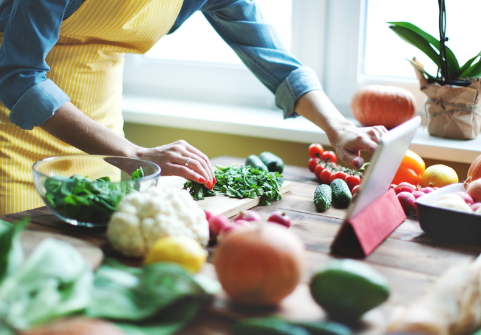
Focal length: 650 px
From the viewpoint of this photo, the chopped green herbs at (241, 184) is 128.7 cm away.
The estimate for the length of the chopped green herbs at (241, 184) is 19.7 cm.
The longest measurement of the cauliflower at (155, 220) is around 14.1 cm.
